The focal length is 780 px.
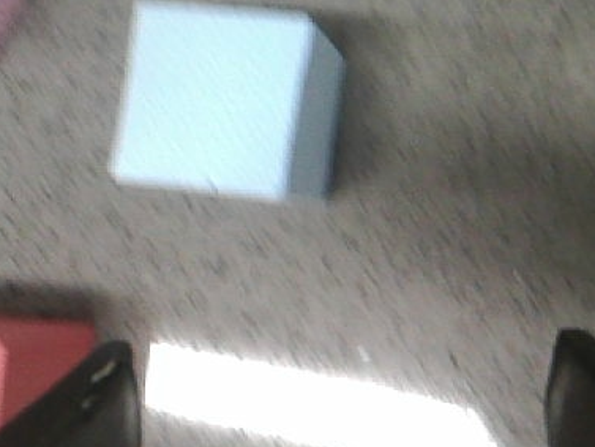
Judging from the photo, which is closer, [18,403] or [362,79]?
[18,403]

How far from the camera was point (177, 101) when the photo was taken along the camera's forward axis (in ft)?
0.818

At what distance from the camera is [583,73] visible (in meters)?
0.281

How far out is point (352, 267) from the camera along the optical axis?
29.9cm

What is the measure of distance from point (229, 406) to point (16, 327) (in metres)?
0.085

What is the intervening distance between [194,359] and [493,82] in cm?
15.8

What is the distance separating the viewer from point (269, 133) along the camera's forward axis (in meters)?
0.242

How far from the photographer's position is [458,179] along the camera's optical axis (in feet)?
0.954

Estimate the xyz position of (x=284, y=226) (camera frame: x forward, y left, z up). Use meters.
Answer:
(0.305, 0.005, -0.001)

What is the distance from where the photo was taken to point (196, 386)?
0.312 meters

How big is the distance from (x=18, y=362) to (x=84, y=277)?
5.8 cm

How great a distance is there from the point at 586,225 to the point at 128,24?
0.651ft

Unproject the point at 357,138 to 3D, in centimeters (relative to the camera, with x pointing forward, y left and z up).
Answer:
(30.0, -2.3, 3.3)

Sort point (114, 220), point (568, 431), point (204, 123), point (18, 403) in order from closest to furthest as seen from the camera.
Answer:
point (568, 431) < point (204, 123) < point (18, 403) < point (114, 220)

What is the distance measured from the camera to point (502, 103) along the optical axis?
288mm

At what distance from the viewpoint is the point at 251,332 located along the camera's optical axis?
0.307 metres

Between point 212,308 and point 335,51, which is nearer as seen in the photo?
point 335,51

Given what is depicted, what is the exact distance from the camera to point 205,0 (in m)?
0.315

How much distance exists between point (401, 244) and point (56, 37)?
0.169m

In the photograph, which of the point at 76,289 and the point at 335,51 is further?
the point at 76,289

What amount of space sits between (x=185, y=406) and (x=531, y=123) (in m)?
0.172

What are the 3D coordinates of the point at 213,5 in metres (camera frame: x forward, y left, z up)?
(0.316, 0.034, 0.089)

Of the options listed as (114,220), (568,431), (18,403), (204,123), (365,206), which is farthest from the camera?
(114,220)
